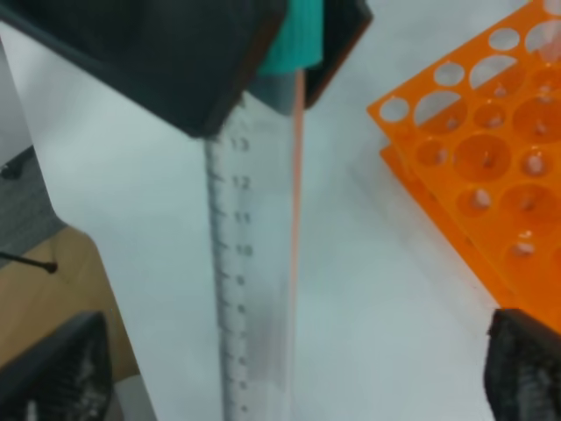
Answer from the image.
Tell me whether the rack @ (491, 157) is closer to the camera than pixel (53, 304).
Yes

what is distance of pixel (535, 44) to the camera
0.308 meters

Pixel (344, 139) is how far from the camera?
0.375 meters

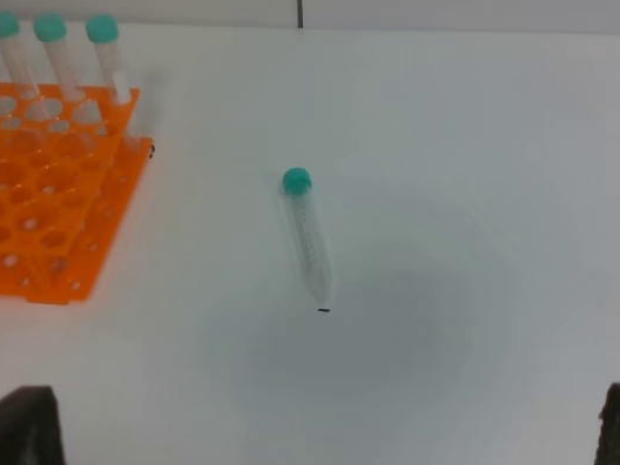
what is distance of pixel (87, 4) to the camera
0.684 meters

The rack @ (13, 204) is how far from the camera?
0.459 meters

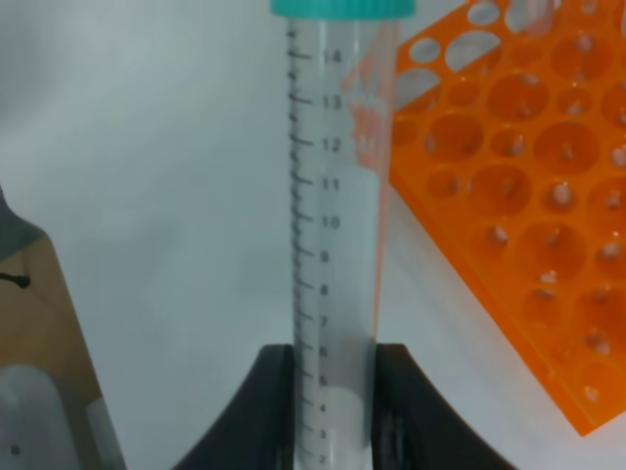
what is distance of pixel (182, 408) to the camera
0.336 meters

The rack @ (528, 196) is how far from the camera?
0.283 meters

